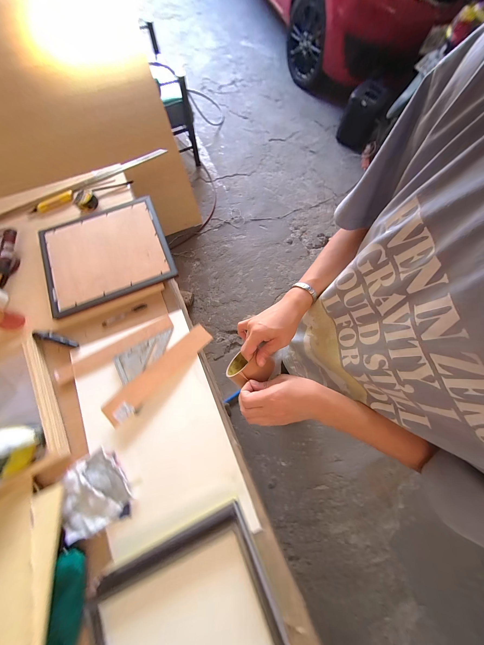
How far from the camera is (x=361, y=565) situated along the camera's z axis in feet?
3.494

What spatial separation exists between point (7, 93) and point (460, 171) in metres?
2.037

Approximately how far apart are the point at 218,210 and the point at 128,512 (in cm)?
183.9

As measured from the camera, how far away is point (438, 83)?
18.5cm

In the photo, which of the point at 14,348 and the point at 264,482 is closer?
the point at 14,348

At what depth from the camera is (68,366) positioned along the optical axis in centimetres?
60.1

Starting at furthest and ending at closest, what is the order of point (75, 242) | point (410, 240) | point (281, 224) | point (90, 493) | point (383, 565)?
point (281, 224) > point (383, 565) > point (75, 242) > point (90, 493) > point (410, 240)

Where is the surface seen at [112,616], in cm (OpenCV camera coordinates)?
(-24.7, 56.0, 39.7)

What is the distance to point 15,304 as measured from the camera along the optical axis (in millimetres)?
649

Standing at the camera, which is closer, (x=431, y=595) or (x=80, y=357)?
(x=80, y=357)

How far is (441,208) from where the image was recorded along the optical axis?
180 millimetres

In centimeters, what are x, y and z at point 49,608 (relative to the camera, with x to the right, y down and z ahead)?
(-37.1, 55.3, 40.2)

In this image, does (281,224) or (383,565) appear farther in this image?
(281,224)

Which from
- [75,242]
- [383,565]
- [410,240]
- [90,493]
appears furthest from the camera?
[383,565]

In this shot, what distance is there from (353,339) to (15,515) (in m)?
0.838

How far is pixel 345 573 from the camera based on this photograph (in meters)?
1.024

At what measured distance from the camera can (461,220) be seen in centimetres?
16.9

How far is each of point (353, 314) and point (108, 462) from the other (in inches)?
26.32

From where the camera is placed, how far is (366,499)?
3.788 ft

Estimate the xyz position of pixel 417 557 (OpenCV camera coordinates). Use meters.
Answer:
(1.058, 1.414, 1.254)

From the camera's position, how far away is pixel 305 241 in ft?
5.488

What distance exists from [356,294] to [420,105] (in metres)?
0.196

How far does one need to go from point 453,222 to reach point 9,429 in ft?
2.878
